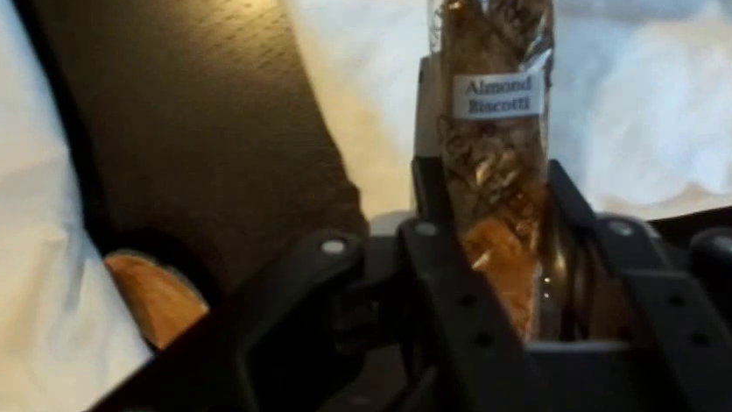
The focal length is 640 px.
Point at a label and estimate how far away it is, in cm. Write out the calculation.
Pixel: (496, 96)
Edges: (452, 98), (543, 93)
Apparent span = √((543 - 452)² + (98 - 93)²) = 91 px
True span ≈ 2.1 cm
Depth = focal length × true span / apparent span = 640 × 2.1 / 91 = 14.8 cm
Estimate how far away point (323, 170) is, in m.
0.27
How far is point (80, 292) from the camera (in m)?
0.29
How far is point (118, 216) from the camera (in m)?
0.29
